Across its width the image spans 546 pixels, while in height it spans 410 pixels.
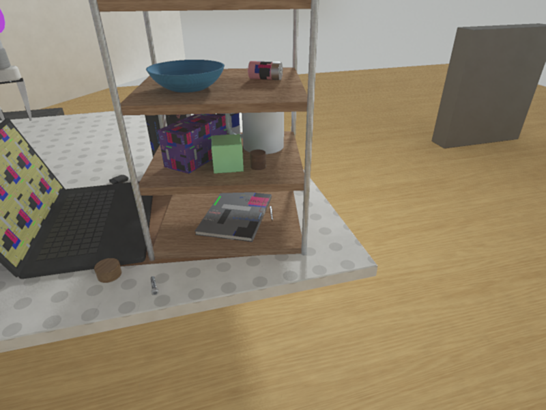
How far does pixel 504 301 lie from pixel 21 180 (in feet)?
5.89

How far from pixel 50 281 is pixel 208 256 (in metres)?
0.29

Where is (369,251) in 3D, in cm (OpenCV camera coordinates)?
(49.3, 23.8, 189.7)

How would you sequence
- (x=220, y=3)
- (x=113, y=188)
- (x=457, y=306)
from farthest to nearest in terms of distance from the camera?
(x=457, y=306)
(x=113, y=188)
(x=220, y=3)

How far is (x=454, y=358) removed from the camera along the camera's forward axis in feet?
4.48

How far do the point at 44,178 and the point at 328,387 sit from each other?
42.50 inches

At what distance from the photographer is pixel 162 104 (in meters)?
0.59

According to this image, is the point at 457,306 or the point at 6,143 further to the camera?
the point at 457,306

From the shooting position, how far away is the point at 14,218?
2.426 ft

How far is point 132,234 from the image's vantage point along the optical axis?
79.7 cm

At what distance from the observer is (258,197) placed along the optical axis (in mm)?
899

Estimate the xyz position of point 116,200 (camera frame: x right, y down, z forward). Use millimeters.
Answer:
(-386, -11, 917)

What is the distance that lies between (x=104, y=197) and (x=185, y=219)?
245 millimetres

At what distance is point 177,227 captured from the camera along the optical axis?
2.662 ft

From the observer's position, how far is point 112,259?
2.322ft

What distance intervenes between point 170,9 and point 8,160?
0.53 metres

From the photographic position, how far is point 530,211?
7.235ft

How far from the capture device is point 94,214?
86.0cm

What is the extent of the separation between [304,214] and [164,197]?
0.42 meters

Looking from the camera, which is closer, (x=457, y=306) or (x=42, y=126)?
(x=42, y=126)

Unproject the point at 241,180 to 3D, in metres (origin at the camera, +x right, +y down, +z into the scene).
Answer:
(-0.058, -0.044, 0.680)

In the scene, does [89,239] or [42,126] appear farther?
[42,126]

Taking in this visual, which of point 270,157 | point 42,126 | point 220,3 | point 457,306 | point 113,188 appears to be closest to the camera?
point 220,3
